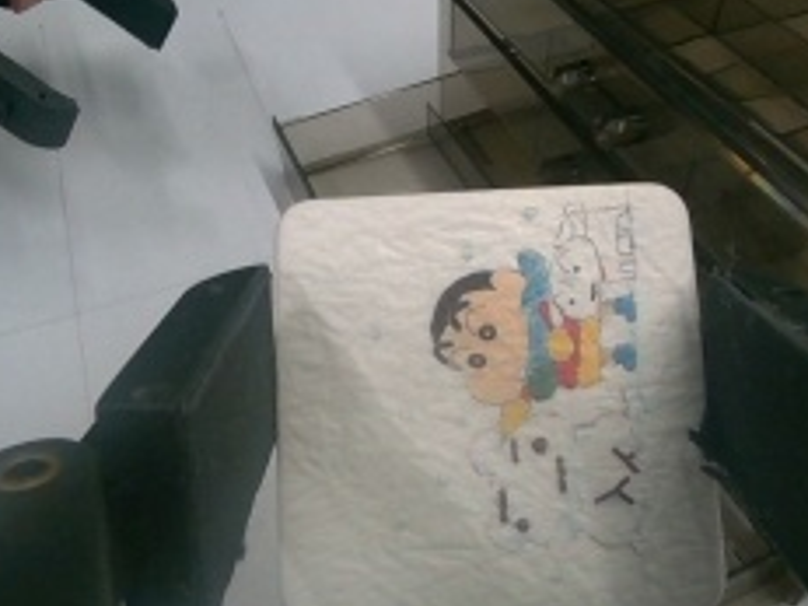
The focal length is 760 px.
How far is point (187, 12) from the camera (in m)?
0.417
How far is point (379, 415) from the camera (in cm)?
9.7
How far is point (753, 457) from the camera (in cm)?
8.6
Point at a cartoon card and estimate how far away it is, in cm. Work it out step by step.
Location: (498, 495)
Endpoints: (281, 413), (700, 400)
Size in the image = sqrt((700 - 281)**2 + (413 - 400)**2) = 419 px
Actual size ~ 5.3 cm
Depth = focal length * actual size / size in the image = 760 * 5.3 / 419 = 9.6 cm
